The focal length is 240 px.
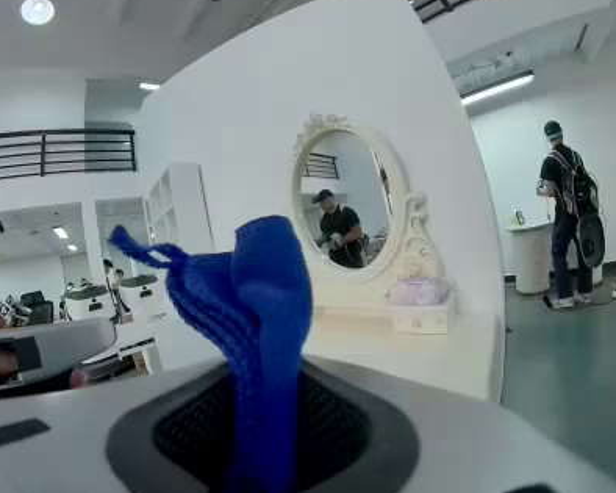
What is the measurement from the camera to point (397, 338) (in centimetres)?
68.5

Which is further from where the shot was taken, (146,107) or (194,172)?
(146,107)

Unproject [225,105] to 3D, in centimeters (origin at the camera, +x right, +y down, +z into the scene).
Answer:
(-51.1, -91.5, 132.0)

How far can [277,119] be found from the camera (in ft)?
3.450

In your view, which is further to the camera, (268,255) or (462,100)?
(462,100)

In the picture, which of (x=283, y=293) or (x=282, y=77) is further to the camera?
(x=282, y=77)

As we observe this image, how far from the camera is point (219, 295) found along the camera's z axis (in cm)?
9.2

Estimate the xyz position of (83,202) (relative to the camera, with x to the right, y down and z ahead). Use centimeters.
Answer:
(-314.6, -59.4, 243.1)

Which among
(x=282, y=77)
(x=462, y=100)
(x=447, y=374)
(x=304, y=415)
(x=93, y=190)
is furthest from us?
(x=93, y=190)

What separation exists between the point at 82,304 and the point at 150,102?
2665mm

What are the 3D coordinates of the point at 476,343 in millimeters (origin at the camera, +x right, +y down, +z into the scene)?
(430, 245, 532)

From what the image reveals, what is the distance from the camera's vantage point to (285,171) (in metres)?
1.072

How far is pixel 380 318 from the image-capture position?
84.7cm

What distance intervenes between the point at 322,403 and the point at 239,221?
1.394 metres

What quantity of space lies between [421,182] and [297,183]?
540 millimetres

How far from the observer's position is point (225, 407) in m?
0.076

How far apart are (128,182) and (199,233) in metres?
2.462

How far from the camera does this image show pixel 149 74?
2.984 meters

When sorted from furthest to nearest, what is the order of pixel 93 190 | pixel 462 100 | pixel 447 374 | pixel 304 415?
1. pixel 93 190
2. pixel 462 100
3. pixel 447 374
4. pixel 304 415

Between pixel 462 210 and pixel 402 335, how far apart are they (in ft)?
1.358

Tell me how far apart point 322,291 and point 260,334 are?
0.982 metres

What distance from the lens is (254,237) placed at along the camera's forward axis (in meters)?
0.098

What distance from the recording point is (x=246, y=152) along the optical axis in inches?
49.17
